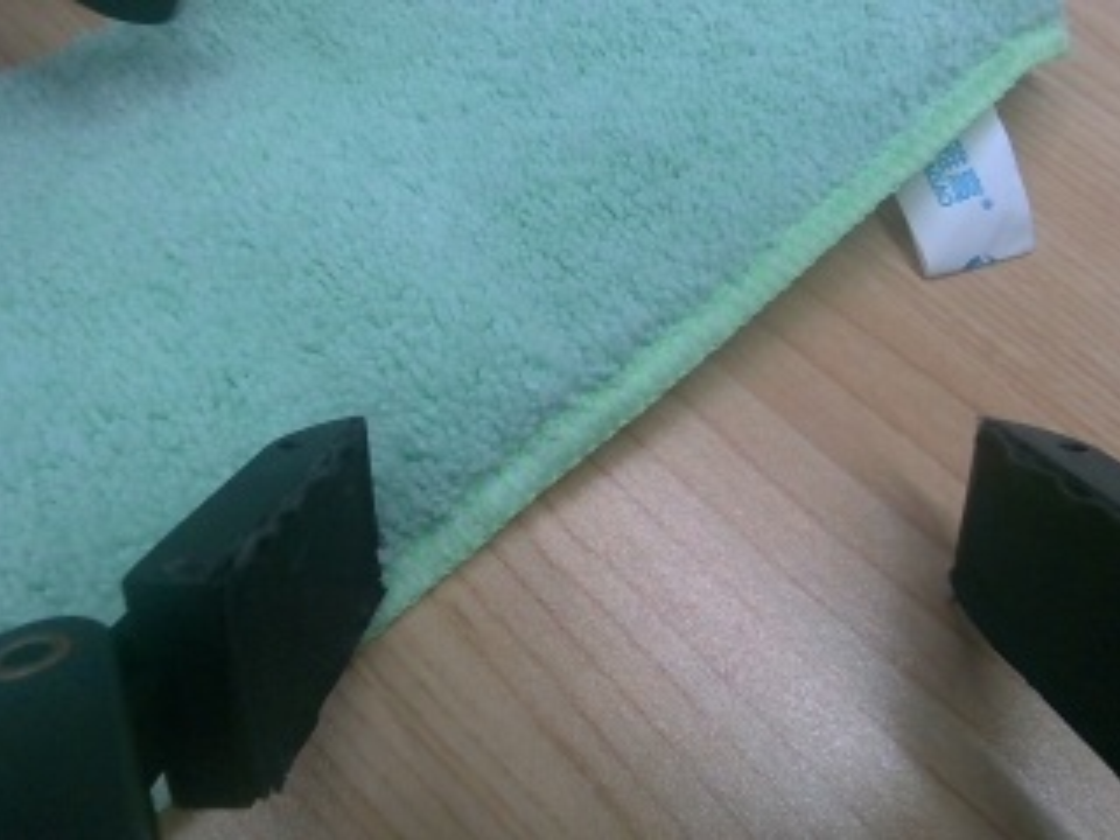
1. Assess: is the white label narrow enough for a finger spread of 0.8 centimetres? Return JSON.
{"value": false}
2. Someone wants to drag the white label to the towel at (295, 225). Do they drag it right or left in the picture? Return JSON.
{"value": "left"}
